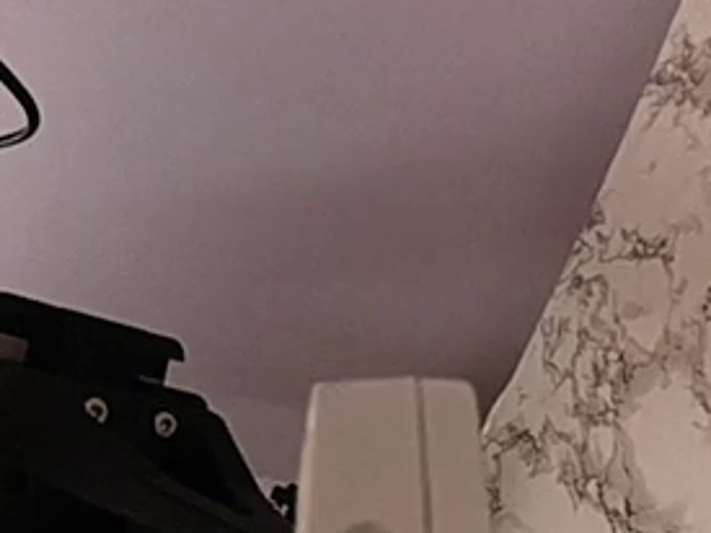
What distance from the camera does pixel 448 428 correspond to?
7.3 centimetres

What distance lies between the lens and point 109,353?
0.766 ft

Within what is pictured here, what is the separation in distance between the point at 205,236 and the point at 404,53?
0.759ft

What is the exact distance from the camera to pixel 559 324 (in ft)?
2.141

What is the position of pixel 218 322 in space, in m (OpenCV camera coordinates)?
(-0.120, 0.049, 0.777)

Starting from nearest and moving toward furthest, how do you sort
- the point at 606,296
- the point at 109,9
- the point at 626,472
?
the point at 626,472
the point at 606,296
the point at 109,9

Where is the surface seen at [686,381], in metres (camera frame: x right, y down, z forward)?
(0.170, 0.059, 0.434)

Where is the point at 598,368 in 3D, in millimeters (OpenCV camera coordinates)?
(155, 65, 551)

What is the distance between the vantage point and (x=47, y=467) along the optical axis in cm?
18.3

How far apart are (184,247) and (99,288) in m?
0.087

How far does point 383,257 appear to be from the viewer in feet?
2.522

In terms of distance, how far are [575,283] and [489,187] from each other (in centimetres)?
13.6

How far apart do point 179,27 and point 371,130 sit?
186mm

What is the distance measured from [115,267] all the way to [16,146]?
140 millimetres

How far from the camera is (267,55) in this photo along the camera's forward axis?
2.415 feet

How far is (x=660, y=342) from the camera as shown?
18.93 inches

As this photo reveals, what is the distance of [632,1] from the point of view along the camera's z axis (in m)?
0.732

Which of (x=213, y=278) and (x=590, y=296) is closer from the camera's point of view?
(x=590, y=296)

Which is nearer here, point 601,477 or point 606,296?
point 601,477

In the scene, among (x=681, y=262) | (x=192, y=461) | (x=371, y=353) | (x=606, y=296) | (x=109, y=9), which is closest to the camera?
(x=192, y=461)

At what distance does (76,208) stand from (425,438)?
0.731 metres

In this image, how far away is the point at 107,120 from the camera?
74.2cm
